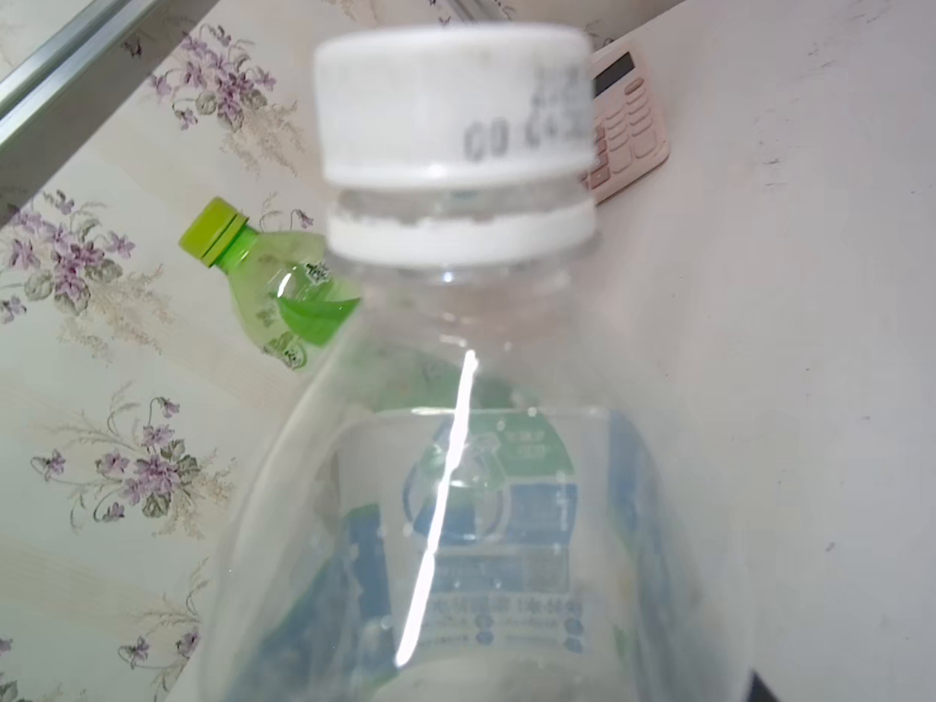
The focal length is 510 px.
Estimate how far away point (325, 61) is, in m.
0.060
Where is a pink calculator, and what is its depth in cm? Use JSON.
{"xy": [632, 144], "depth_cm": 41.7}
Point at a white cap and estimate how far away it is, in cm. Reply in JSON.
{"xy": [414, 119], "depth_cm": 5.8}
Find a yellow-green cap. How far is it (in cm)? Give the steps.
Position in the image: (221, 220)
Endpoints: (193, 255), (232, 206)
Size in pixels = √((232 − 193)² + (255 − 206)²) = 63 px
Real size ≈ 2.9 cm
Distance = focal length × real size ÷ size in pixels = 510 × 2.9 ÷ 63 = 23.5 cm
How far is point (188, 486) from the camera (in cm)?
50.6
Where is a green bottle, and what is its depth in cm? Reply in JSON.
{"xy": [292, 303], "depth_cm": 25.4}
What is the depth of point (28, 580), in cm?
43.1
